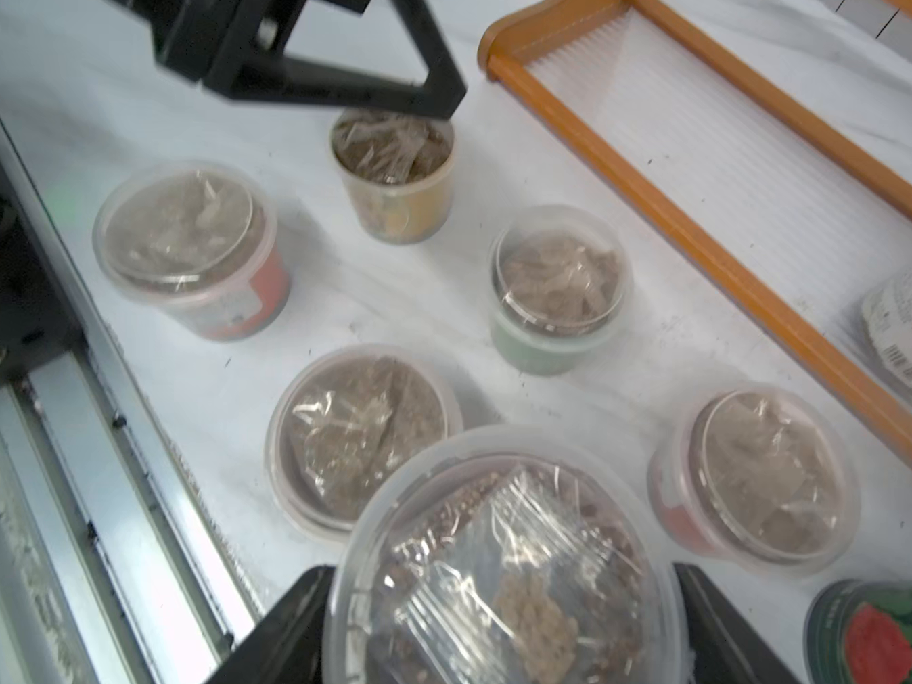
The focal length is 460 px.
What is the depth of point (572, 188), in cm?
35.2
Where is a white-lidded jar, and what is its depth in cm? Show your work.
Position in the image: (184, 234)
Edges: (163, 311), (237, 171)
Apparent size = √((237 − 163)² + (311 − 171)²) = 158 px
Physical size ≈ 7.8 cm
Distance from the camera = focal length × physical size / apparent size = 460 × 7.8 / 158 = 22.7 cm
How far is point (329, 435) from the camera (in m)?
0.19
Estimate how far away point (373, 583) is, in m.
0.09
